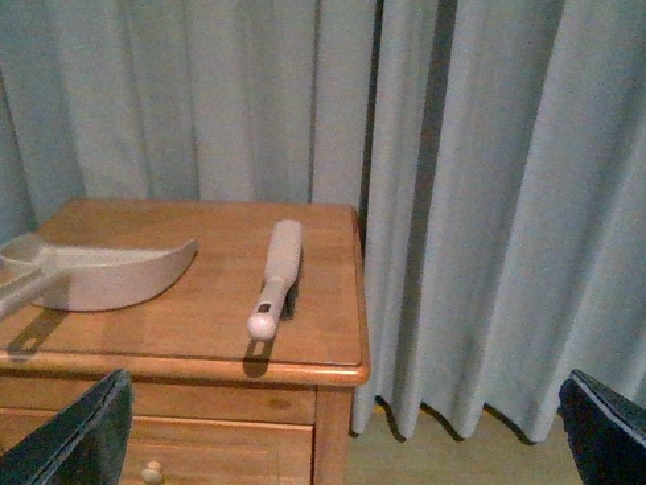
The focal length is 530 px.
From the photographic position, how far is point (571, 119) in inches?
31.23

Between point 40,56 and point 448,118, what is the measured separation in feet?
1.969

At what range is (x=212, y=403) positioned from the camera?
0.547 m

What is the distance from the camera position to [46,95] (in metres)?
0.798

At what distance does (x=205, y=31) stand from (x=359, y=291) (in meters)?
0.420

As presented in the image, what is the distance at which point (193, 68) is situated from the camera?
0.759 meters

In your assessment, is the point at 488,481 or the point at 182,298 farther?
the point at 488,481

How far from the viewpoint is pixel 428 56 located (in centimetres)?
75.9

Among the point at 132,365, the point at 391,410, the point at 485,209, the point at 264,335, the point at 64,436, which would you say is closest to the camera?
the point at 64,436

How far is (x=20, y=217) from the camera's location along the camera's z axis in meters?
0.851

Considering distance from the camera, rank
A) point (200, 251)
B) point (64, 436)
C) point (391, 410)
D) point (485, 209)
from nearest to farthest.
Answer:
point (64, 436)
point (200, 251)
point (485, 209)
point (391, 410)

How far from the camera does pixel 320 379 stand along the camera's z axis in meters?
0.515

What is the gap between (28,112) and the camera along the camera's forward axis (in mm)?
813

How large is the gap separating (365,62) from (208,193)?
318 mm

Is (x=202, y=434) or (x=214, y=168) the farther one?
(x=214, y=168)

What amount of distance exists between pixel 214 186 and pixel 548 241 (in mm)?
559

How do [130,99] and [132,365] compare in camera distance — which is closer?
[132,365]

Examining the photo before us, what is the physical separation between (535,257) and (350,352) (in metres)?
0.503

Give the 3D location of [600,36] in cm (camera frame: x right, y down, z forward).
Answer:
(37.3, -27.7, 73.5)

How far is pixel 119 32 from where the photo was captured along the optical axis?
2.406 ft

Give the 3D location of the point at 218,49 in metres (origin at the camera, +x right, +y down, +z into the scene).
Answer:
(-0.147, -0.271, 0.748)

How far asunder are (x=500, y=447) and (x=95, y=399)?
113.1cm

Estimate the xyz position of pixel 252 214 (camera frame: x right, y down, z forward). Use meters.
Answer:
(-0.107, -0.042, 0.802)
